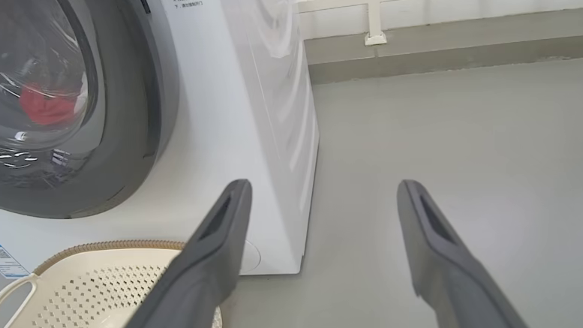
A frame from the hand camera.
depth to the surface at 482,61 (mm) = 1207
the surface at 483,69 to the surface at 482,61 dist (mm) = 27
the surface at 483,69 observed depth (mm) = 1203
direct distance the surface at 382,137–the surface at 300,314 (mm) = 546
